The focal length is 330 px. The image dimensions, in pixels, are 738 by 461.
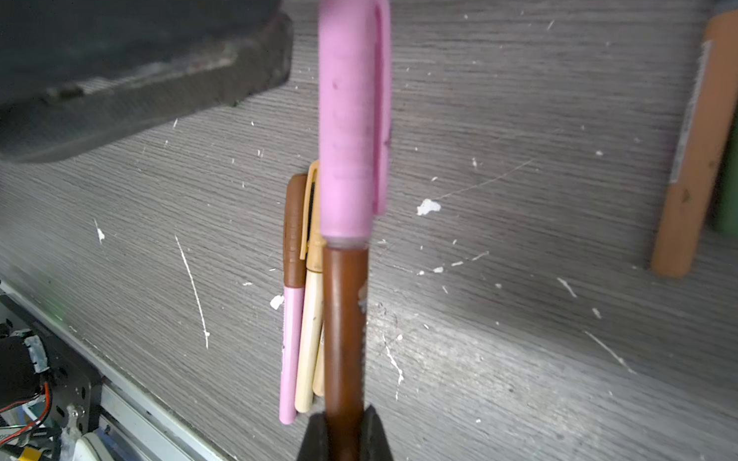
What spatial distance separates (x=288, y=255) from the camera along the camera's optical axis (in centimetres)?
18.1

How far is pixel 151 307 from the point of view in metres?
0.25

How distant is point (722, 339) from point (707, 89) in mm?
80

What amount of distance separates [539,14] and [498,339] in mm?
128

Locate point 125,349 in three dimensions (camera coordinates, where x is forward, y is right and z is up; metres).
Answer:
(0.265, -0.206, -0.094)

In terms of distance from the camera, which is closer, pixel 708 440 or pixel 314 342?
pixel 708 440

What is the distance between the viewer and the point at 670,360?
132 millimetres

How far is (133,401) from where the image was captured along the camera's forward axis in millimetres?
266

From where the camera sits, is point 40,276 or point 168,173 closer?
point 168,173

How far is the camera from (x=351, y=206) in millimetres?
76

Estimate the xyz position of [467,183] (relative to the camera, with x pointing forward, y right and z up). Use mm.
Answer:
(155, 43, 19)

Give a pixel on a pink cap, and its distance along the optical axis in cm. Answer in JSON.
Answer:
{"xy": [352, 92], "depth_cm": 7.4}

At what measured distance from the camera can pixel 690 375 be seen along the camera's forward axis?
130 mm

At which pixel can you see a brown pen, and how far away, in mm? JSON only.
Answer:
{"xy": [345, 330], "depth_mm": 80}

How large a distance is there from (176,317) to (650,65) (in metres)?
0.29

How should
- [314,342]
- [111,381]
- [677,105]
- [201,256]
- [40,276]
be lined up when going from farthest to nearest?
[40,276], [111,381], [201,256], [314,342], [677,105]

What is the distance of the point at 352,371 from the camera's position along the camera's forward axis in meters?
0.08

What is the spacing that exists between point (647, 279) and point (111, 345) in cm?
36.5

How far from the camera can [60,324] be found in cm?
30.5
